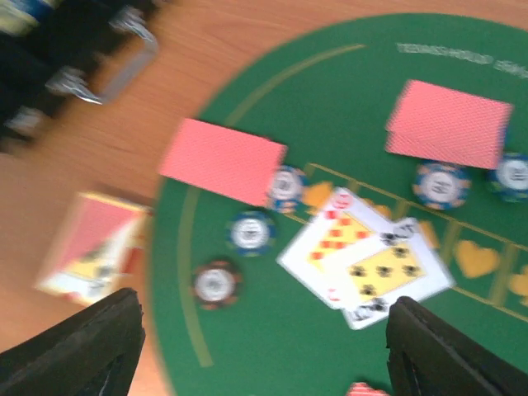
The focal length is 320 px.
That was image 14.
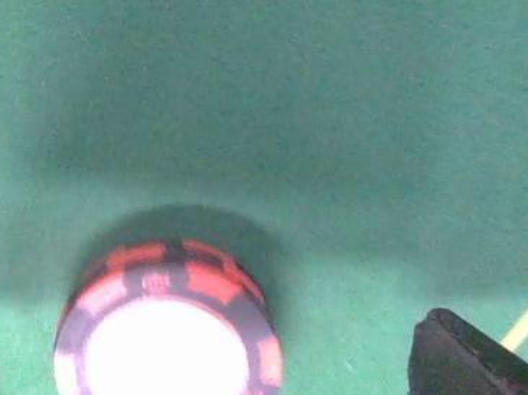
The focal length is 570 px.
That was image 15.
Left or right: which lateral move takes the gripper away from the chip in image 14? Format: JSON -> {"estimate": "left"}
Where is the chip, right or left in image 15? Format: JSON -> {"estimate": "left"}
